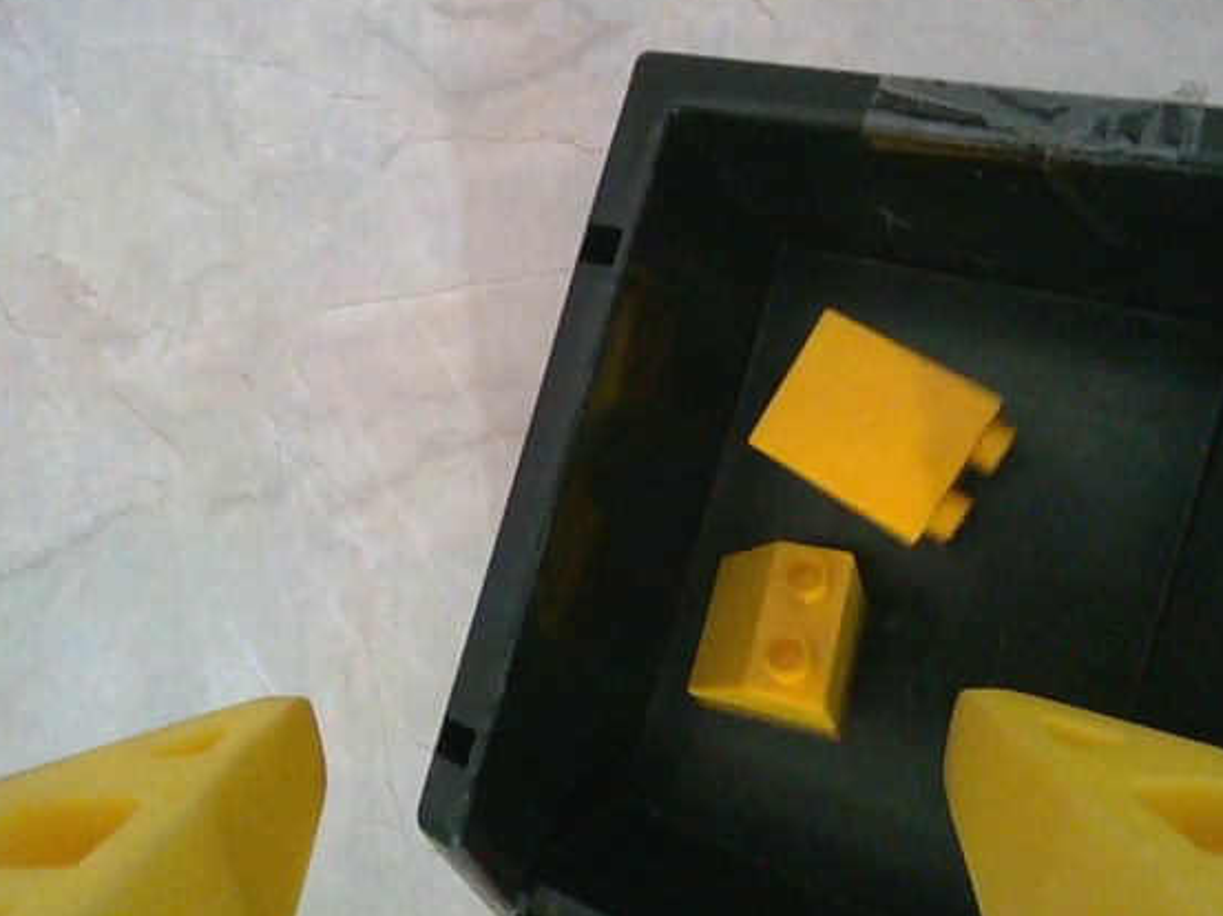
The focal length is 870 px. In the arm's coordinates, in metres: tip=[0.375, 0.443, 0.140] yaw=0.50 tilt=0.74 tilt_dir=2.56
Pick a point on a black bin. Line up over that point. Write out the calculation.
Black bin: pixel (587, 545)
Going straight down, the gripper lands at: (804, 658)
Gap right in the image ~ -0.034 m
Gap up in the image ~ 0.022 m
Image right, in the arm's axes = (cos(yaw), sin(yaw)) = (cos(0.50), sin(0.50)) = (0.878, 0.479)
Image up, in the arm's axes = (-sin(yaw), cos(yaw)) = (-0.479, 0.878)
Move = gap right * image right + gap up * image up = -0.034 * (0.878, 0.479) + 0.022 * (-0.479, 0.878) = (-0.040, 0.003) m
New position = tip + move = (0.375, 0.443) + (-0.040, 0.003) = (0.335, 0.446) m
Distance to move = sqrt((-0.040)**2 + 0.003**2) = 0.040 m
Lined up before the move (within 0.02 m)? 0.040 >= 0.02, so no
